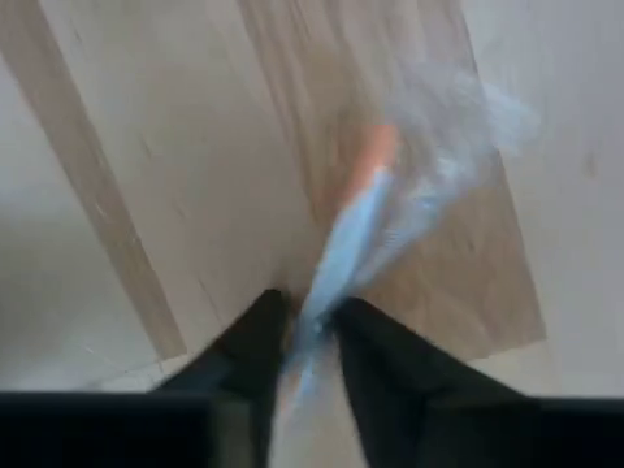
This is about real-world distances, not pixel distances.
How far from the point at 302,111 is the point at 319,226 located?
2.4 centimetres

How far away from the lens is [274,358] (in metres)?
0.083

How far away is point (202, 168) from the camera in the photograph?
91mm

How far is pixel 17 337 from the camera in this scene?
0.097 meters

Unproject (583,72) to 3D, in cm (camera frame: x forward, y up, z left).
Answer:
(9.2, 3.3, -5.5)

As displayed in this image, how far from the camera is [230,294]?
0.098 m

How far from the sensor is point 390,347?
77 millimetres

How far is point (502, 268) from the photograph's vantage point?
9.9 centimetres

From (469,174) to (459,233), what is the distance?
0.041 ft

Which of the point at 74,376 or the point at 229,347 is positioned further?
the point at 74,376

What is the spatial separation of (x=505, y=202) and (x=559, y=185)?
0.012 meters

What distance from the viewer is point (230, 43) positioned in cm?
8.6

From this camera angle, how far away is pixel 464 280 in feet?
0.319

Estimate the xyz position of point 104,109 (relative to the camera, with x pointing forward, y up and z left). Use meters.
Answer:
(0.087, 0.027, 0.045)

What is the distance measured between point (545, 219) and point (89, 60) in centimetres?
10.5

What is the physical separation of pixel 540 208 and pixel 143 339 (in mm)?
96

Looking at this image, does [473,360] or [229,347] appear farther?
[473,360]

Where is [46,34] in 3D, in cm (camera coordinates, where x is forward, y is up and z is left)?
(8.3, 4.2, 5.6)

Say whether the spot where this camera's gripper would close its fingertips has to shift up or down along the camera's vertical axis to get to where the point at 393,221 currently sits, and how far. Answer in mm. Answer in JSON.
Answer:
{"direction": "up", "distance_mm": 21}

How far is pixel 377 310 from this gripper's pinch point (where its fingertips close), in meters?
0.021

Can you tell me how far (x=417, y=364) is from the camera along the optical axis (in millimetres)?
69

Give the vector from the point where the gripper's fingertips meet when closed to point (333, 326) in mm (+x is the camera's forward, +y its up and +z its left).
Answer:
(-13, -2, -5)

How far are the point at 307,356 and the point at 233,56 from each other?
0.221 ft

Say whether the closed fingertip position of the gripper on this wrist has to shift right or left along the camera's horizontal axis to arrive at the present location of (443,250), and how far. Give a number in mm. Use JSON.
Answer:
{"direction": "right", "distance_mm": 29}
